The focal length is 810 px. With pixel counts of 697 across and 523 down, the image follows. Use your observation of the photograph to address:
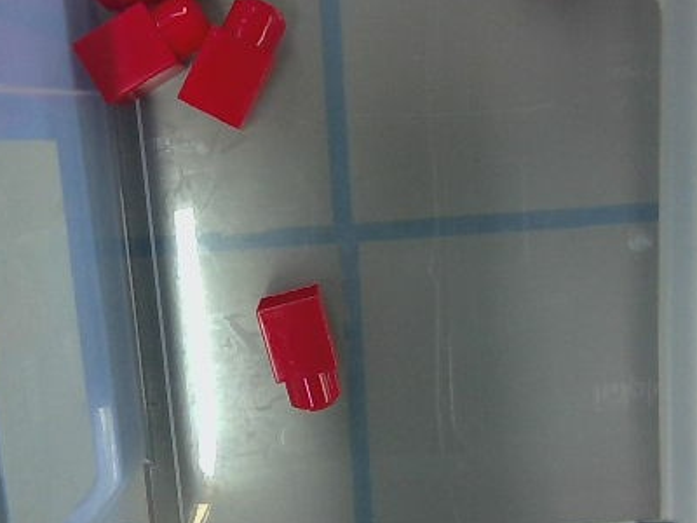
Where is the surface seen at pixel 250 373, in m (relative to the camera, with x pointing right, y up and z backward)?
(-0.051, -0.058, -0.417)

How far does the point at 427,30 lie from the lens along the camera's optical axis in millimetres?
395

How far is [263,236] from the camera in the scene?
0.41 meters

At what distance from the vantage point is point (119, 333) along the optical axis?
1.293 ft

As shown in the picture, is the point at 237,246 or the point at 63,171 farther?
the point at 237,246

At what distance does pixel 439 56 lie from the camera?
398mm

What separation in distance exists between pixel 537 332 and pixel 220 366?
0.541 feet

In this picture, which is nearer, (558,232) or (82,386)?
(82,386)

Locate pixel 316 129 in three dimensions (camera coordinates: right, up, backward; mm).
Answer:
(-16, 65, -400)

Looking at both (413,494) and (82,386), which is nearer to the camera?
(82,386)

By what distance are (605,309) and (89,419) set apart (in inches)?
10.22

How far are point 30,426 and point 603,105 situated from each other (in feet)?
0.99

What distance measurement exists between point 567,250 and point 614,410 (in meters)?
0.09

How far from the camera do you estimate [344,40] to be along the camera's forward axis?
39.3 cm

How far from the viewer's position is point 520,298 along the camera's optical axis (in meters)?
0.42

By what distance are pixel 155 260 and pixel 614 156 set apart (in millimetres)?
236

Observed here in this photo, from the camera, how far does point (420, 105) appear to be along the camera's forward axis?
1.315ft

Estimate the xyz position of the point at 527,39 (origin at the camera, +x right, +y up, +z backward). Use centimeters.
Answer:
(8.7, 10.9, -39.8)

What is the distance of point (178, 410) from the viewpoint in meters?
0.42

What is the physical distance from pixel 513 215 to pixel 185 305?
173mm

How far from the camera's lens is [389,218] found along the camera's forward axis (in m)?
0.41
